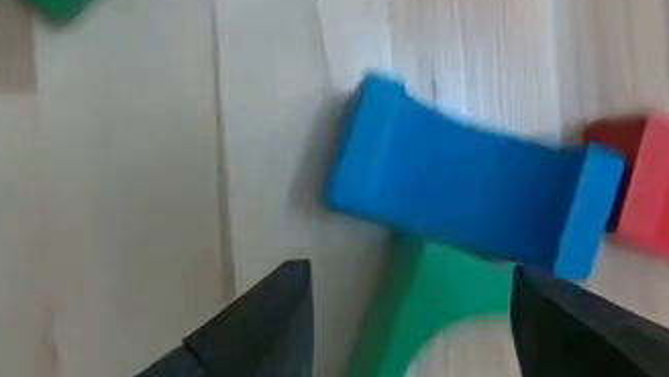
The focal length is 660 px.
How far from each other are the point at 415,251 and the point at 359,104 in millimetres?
35

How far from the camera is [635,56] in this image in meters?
0.171

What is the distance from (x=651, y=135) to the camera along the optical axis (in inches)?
5.59

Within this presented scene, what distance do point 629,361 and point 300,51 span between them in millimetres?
117

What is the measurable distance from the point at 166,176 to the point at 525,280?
9.7 centimetres

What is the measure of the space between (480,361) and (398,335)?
41mm

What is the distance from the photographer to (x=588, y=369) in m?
0.076

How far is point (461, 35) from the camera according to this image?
16.8 cm

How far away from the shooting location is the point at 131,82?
0.163m

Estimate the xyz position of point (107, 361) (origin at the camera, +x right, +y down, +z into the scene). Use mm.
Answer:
(-55, 42, 163)

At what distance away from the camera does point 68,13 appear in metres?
0.153

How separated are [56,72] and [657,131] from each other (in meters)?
0.141

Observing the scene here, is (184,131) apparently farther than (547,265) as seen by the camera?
Yes

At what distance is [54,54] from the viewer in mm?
161

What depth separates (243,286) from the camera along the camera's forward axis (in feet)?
0.543

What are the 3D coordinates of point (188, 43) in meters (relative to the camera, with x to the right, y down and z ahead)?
(-0.036, -0.036, 0.163)

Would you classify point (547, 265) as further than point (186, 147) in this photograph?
No

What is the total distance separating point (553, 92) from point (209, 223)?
0.095 metres

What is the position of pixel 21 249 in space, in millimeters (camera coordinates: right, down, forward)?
(-75, 15, 162)

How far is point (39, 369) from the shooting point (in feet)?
0.533

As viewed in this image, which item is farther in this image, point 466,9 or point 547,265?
point 466,9
